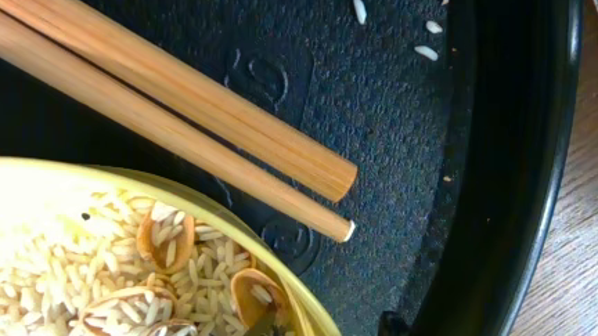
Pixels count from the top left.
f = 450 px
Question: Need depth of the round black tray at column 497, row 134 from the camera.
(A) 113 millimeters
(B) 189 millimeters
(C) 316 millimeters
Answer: A

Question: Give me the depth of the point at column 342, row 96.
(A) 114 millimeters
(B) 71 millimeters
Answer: A

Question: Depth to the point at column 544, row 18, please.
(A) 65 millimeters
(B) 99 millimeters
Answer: B

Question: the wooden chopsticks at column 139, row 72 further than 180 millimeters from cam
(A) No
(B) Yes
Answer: A

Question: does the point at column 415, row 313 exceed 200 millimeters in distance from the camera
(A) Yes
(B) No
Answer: B

